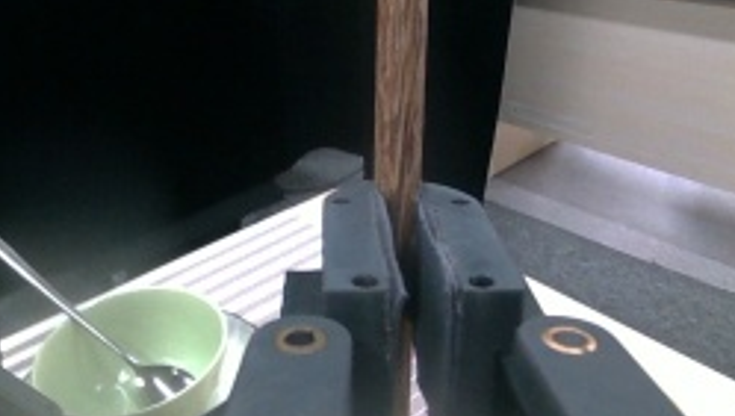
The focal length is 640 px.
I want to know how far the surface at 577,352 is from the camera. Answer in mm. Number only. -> 68
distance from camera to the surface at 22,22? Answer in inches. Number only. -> 47.9
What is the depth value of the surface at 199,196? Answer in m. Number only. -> 1.712
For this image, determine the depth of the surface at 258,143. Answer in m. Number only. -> 1.799
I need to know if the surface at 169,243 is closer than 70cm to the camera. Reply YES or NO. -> NO
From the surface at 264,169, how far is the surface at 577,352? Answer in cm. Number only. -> 182.2
